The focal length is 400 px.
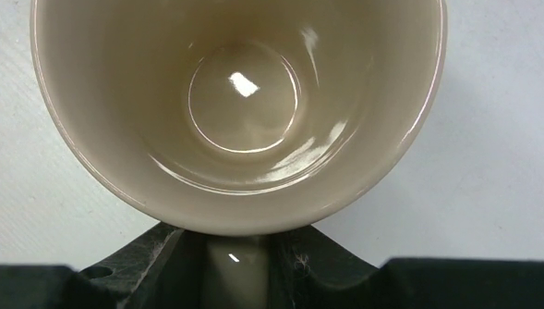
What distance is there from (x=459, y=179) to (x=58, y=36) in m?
0.221

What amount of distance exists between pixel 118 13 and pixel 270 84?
7.6 centimetres

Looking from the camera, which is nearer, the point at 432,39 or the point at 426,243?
the point at 432,39

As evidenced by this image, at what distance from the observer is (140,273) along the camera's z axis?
0.236ft

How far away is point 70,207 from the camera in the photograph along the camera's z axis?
0.748ft

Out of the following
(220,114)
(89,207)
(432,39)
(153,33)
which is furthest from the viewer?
(89,207)

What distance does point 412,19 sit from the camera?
0.315 feet

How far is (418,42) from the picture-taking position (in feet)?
0.309

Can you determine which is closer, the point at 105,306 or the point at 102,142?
the point at 105,306

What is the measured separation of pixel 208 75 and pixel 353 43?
0.070m

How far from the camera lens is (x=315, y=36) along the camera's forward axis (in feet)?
0.461

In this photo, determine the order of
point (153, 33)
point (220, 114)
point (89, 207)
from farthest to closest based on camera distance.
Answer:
point (89, 207), point (220, 114), point (153, 33)

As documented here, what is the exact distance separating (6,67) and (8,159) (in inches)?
2.14

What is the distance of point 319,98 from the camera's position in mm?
152

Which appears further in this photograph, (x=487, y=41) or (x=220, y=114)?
(x=487, y=41)

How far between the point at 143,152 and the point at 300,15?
0.234 ft

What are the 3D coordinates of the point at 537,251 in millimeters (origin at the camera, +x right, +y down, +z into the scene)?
(154, 56, 242)

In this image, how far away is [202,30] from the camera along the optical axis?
0.151m

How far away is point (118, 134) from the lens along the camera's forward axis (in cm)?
10.5

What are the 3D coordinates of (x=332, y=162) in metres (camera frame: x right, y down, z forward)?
(0.016, 0.002, 0.112)

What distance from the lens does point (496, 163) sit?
9.42 inches

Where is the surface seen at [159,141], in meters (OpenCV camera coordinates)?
(-0.038, -0.005, 0.132)
